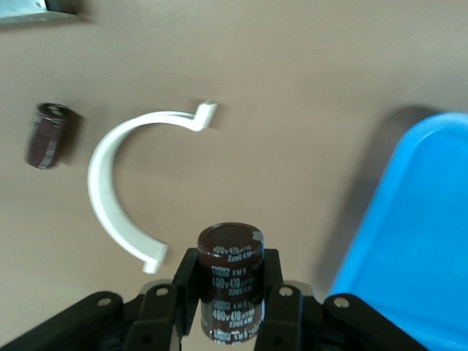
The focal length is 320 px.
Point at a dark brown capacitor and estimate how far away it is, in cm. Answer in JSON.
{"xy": [52, 117], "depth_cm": 29.8}
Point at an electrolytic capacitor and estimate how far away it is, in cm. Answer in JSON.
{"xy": [229, 246], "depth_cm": 13.0}
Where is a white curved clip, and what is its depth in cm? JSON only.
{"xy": [151, 250], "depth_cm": 34.1}
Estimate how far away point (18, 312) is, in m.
0.426
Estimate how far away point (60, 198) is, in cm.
35.5
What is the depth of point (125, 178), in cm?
33.4
